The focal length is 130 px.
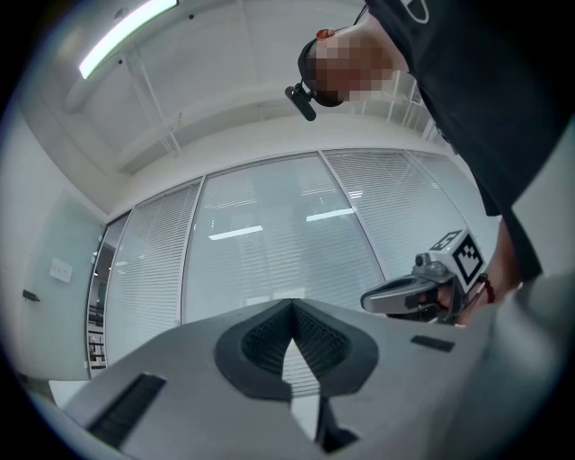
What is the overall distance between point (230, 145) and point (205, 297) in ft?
4.73

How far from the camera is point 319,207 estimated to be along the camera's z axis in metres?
0.80

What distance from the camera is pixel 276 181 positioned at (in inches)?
36.79

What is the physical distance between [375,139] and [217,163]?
169.4 centimetres

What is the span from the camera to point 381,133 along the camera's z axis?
1.28 meters

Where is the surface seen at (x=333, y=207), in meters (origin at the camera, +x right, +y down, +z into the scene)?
(0.275, -0.145, 0.793)

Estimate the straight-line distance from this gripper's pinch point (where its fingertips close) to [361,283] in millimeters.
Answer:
616

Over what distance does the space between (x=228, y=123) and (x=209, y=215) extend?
4.993ft

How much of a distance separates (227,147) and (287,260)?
1.35 m

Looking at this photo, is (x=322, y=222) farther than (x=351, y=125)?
No

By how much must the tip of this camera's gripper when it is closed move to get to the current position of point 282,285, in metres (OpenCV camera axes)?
(-0.036, 0.202, 0.510)

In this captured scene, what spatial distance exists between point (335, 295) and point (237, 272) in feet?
1.63

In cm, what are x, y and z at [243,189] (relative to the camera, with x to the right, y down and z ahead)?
(-33.0, -31.1, 93.5)

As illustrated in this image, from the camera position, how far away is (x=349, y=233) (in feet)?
2.33

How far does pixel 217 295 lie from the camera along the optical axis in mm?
616

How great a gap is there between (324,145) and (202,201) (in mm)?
1174

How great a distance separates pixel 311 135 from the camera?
1233mm

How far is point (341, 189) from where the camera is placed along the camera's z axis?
85.6 centimetres

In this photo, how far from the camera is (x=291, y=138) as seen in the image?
1214 millimetres

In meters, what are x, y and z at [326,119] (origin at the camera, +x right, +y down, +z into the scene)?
(0.509, -1.507, 1.466)

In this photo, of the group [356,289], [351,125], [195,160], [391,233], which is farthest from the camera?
[351,125]

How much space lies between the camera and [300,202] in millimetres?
831

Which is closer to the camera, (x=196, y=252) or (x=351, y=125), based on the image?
(x=196, y=252)

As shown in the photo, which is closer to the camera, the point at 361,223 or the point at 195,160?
the point at 361,223

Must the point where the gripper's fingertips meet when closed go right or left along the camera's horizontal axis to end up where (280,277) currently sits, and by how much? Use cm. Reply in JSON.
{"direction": "left", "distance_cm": 4.5}

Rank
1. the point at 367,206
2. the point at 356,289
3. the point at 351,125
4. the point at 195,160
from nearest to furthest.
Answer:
1. the point at 356,289
2. the point at 367,206
3. the point at 195,160
4. the point at 351,125

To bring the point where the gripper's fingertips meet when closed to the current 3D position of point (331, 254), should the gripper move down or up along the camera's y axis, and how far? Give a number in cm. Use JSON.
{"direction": "down", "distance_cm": 6.3}
